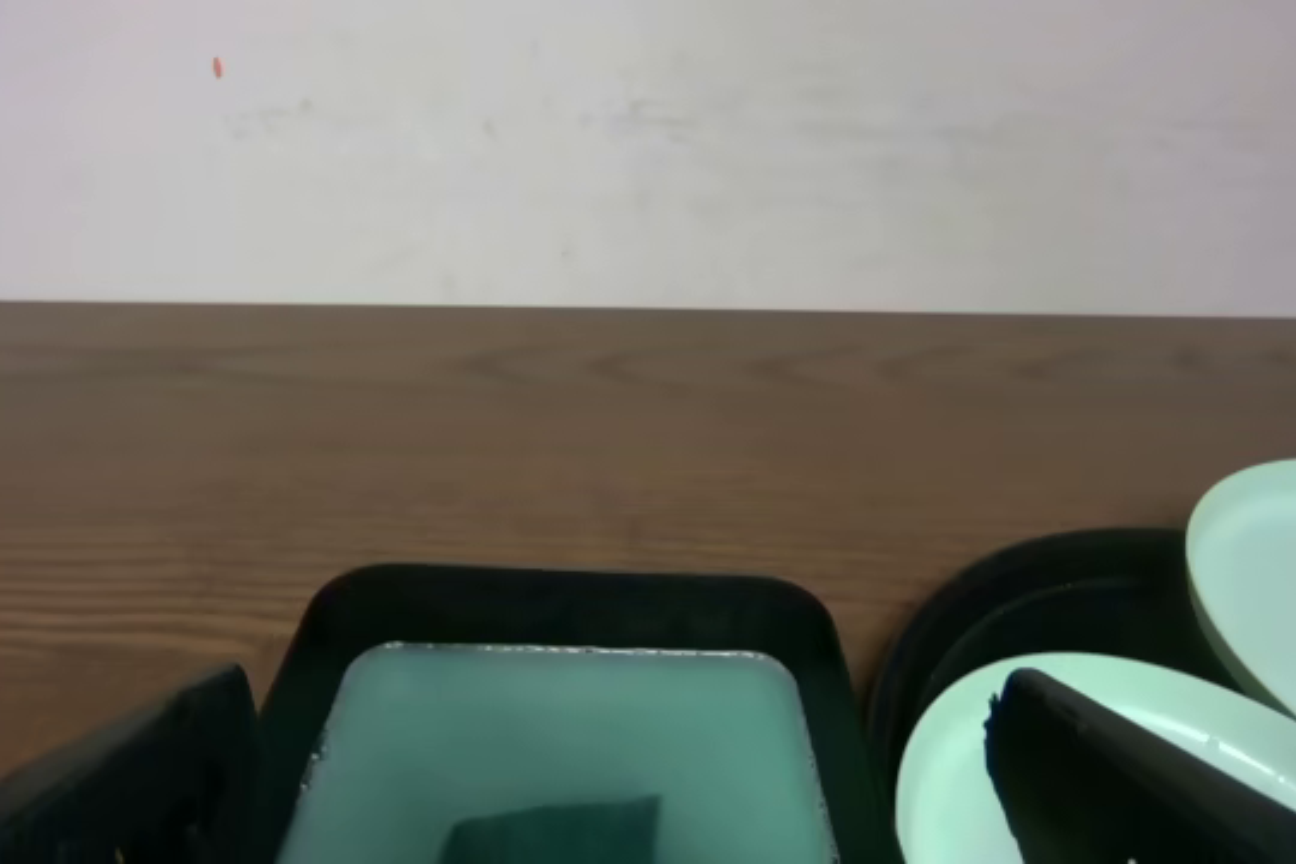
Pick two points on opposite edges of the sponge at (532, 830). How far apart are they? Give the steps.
Actual size ≈ 6.3 cm
Endpoints: (452, 830), (656, 830)
Apparent size = 656 - 452 = 204 px
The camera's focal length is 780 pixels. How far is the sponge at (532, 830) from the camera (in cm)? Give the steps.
Depth = focal length · actual size / apparent size = 780 · 6.3 / 204 = 24.1 cm
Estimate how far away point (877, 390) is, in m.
0.520
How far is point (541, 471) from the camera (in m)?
0.417
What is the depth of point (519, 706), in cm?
28.0
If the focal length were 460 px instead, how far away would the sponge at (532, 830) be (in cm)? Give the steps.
Depth = focal length · actual size / apparent size = 460 · 6.3 / 204 = 14.2 cm
